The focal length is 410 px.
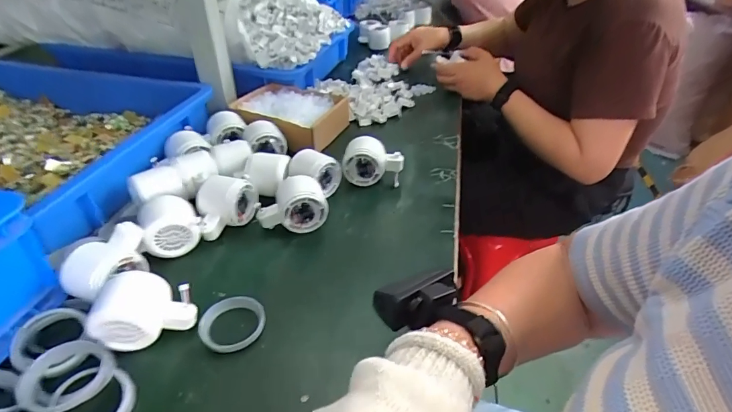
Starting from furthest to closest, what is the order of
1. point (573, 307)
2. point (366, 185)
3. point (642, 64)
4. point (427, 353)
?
point (642, 64) → point (366, 185) → point (573, 307) → point (427, 353)

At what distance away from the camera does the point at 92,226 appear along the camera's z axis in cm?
50.9

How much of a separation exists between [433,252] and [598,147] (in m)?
0.449

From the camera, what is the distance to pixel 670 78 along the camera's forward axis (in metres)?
0.757

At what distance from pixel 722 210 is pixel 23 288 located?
0.555 m

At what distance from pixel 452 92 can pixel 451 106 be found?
5.5 cm

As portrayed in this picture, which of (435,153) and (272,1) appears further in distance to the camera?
(272,1)

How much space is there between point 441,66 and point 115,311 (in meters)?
0.800

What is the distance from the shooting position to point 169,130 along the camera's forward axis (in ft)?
2.018

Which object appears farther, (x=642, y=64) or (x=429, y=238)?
(x=642, y=64)

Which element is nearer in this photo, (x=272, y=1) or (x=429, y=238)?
(x=429, y=238)

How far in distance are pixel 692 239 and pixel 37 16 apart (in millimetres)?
1152

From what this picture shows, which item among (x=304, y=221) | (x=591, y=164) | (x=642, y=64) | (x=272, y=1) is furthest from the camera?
(x=272, y=1)

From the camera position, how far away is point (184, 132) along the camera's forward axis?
0.615 m

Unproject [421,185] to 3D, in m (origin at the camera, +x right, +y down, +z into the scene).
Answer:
(0.085, -0.031, 0.617)

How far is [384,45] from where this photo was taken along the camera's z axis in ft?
4.252

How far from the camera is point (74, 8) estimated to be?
82.7 cm

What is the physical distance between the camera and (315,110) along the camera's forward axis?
739 millimetres

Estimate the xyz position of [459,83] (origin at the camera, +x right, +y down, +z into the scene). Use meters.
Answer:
(0.206, -0.266, 0.890)

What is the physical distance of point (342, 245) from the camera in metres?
0.525

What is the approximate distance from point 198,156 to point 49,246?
0.652 feet

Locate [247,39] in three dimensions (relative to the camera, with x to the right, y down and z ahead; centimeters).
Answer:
(-21.9, -31.0, 77.8)

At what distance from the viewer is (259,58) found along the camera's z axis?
2.552 feet
